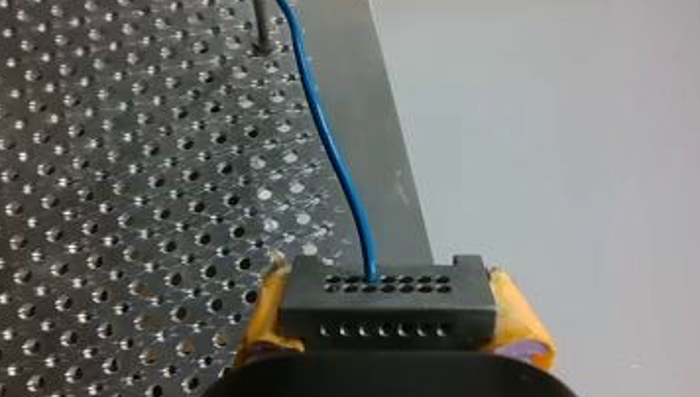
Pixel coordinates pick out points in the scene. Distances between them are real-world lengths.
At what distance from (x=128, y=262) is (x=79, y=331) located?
4.5 centimetres

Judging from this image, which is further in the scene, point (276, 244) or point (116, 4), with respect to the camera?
point (116, 4)

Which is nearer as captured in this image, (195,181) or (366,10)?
(195,181)

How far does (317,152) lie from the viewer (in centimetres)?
37.0

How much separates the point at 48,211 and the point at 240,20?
0.163 meters

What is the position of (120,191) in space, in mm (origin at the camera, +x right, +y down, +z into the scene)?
(-136, -4, 360)

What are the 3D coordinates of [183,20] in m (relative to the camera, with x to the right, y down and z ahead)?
(-0.105, -0.112, 0.383)

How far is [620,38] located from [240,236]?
1.803 feet

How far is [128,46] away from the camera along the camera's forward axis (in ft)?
1.238

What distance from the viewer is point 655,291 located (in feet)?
2.024

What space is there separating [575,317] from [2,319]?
1.653ft

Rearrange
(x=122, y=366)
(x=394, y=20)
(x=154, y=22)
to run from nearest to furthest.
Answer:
(x=122, y=366), (x=154, y=22), (x=394, y=20)

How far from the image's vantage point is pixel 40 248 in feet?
1.140

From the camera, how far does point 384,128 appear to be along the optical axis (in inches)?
14.82

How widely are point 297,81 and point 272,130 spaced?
37 mm

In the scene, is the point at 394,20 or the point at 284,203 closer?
the point at 284,203

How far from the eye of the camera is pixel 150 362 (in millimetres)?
338

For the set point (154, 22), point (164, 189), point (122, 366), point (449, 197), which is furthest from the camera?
point (449, 197)

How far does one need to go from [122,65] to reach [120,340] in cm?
16.6

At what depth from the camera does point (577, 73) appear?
675mm

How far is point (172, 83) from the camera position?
37.7 cm

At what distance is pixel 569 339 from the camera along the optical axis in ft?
1.953

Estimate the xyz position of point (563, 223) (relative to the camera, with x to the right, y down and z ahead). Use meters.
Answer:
(0.230, 0.026, 0.629)
